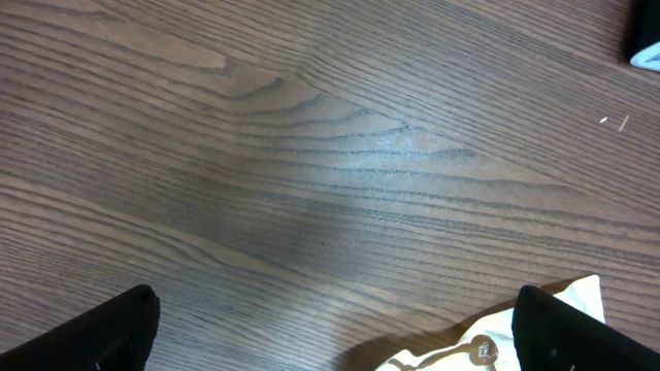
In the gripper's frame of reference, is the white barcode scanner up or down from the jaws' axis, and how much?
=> Up: 5.5 cm
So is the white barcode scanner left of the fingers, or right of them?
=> Right
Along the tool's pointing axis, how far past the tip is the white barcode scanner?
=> 17.9 cm
